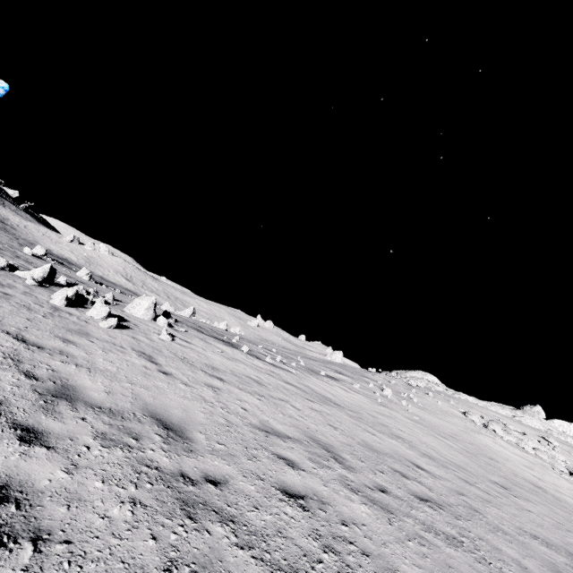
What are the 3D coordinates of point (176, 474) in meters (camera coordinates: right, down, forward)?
(-1.47, 2.51, 3.83)

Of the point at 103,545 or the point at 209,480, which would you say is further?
the point at 209,480

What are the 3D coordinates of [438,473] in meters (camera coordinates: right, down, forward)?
(5.02, 6.17, 9.48)

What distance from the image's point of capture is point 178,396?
6426 mm

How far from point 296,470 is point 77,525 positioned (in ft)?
12.3

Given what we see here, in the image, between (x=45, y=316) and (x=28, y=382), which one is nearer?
(x=28, y=382)

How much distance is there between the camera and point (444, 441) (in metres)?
14.7

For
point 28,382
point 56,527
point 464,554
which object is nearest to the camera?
point 56,527

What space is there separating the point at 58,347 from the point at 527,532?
42.1ft

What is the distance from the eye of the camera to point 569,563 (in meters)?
7.01

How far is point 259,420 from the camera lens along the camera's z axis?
7.08 m

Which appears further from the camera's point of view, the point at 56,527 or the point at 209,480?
the point at 209,480

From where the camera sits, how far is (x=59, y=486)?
288cm

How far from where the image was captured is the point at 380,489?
624 cm

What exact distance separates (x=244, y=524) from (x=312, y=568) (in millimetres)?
895

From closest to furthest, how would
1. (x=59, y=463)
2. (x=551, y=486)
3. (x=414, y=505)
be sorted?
1. (x=59, y=463)
2. (x=414, y=505)
3. (x=551, y=486)

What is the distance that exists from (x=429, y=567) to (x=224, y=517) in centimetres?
328

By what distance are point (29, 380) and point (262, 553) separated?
4.28 metres

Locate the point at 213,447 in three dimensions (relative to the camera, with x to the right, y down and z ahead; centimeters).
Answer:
(-125, 276, 492)

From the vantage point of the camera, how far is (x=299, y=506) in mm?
4320

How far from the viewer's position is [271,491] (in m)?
4.37

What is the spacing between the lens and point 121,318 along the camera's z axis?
38.9 feet

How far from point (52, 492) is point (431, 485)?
8879 millimetres
